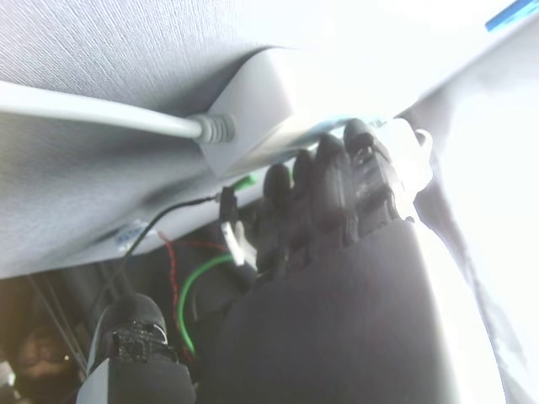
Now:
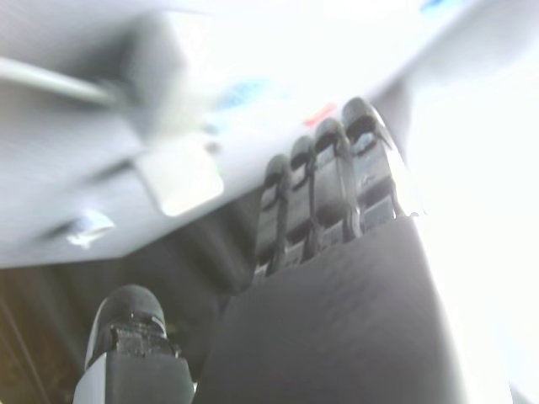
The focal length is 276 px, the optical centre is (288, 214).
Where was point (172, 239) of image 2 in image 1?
[198, 235]
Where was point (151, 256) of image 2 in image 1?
[178, 251]
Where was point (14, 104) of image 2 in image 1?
[109, 141]
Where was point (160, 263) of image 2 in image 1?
[186, 258]
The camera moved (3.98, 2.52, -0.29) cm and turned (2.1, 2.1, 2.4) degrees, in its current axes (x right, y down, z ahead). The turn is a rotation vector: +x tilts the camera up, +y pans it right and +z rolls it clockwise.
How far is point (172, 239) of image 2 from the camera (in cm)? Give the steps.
Match in image 1: (198, 235)
Lens distortion: small
Without the rotation = (198, 235) rotated by (-2.1, -2.1, -2.4) degrees = (188, 250)
Shift in x = 188 - 172 = 16 px
Pixels from centre = 188 - 288 = -100 px
Depth = (focal length * move right - pixels from centre * move ahead) / shift = (276 * 3.98 - (-100) * (-0.29)) / 16 = (1098.48 - 29) / 16 = 1069.48 / 16 = 66.8 cm
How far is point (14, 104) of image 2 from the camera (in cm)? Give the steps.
Match in image 1: (109, 141)
Lens distortion: too large to triangulate
Estimated depth ≈ 12.1 cm
